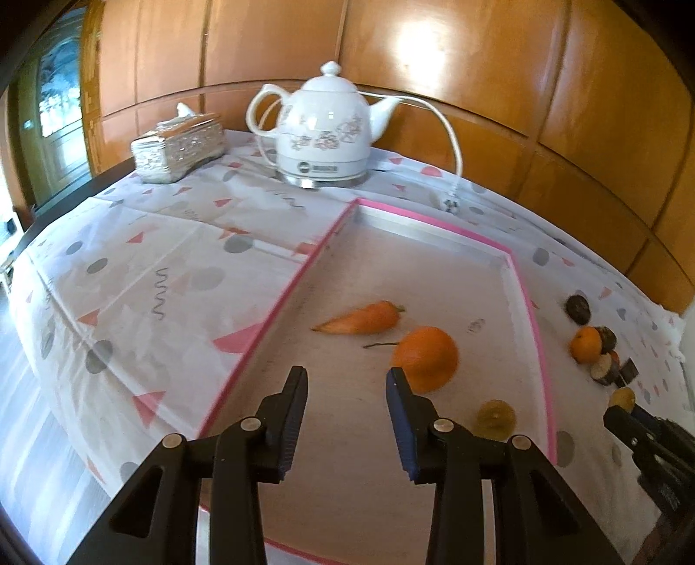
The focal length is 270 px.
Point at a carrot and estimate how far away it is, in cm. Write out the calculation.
Position in the image: (363, 318)
Edges: (354, 308), (363, 335)
Size in the image = √((363 - 354)² + (335 - 308)²) = 28 px
True size ≈ 1.9 cm
Depth = focal length · true size / size in the image = 270 · 1.9 / 28 = 18.3 cm
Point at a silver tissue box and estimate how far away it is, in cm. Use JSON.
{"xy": [178, 145], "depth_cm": 33.5}
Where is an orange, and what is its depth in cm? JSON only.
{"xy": [428, 359], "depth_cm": 13.7}
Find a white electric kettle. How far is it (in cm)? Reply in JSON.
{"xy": [323, 129], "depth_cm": 30.1}
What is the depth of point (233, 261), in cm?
22.7
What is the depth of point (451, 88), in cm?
32.7
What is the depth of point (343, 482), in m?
0.115
